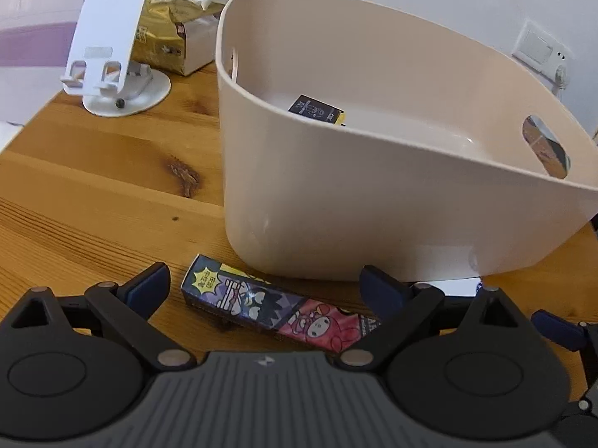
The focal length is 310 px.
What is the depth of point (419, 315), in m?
0.076
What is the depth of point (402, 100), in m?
0.281
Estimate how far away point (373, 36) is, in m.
0.236
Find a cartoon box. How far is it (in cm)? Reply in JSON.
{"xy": [266, 306], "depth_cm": 14.1}
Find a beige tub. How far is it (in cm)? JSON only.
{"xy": [349, 212], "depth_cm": 11.1}
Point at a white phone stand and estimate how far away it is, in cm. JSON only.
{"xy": [111, 46], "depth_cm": 21.5}
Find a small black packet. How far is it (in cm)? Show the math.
Position in the image: (314, 109)
Endpoints: (294, 102), (344, 119)
Apparent span = √((344 - 294)² + (119 - 102)²) = 53 px
True span ≈ 4.1 cm
Depth = focal length × true span / apparent span = 310 × 4.1 / 53 = 24.0 cm
